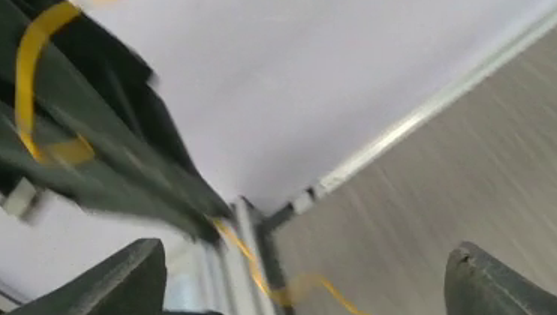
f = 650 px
pixel (x=8, y=230) depth from viewpoint: 74.8 centimetres
depth of pixel (x=53, y=17): 22.3 centimetres
camera range to pixel (x=301, y=254): 65.7 centimetres
